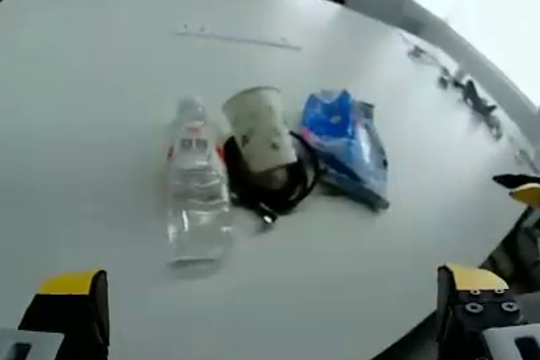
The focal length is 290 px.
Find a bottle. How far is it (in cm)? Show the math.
Position in the image: (201, 214)
Edge pixels: (168, 180), (227, 180)
Apparent size = 227 − 168 = 59 px
Physical size ≈ 5.2 cm
Distance from the camera = focal length × physical size / apparent size = 290 × 5.2 / 59 = 25.6 cm
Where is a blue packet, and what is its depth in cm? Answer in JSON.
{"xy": [337, 126], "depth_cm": 39.3}
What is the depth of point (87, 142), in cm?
27.5
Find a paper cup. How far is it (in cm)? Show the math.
Position in the image: (255, 113)
Edge pixels: (248, 90), (269, 169)
Apparent size = √((269 − 248)² + (169 − 90)²) = 82 px
Physical size ≈ 8.2 cm
Distance from the camera = focal length × physical size / apparent size = 290 × 8.2 / 82 = 29.0 cm
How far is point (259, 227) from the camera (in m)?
0.281
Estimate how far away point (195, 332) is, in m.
0.190
